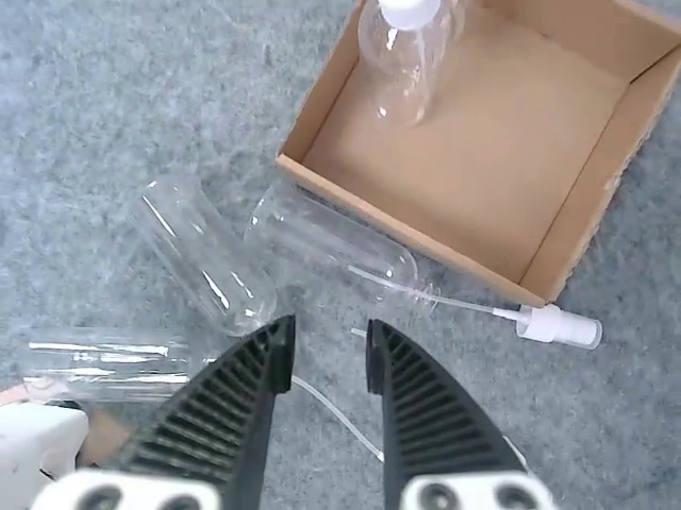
Judging from the image, how far is the surface at (531, 74) from the surface at (288, 264)?
About 19cm
Judging from the image, how far is the surface at (586, 316) from the surface at (136, 43)?
About 33cm
Judging from the image, how far is the surface at (612, 176) from the surface at (163, 471)?
About 25cm
What distance separates the surface at (586, 316) from the camera?
About 29cm
